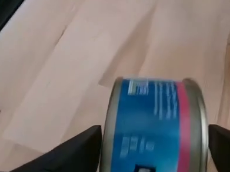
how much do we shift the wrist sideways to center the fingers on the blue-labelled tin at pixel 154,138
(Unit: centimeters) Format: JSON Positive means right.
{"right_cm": -0.4}

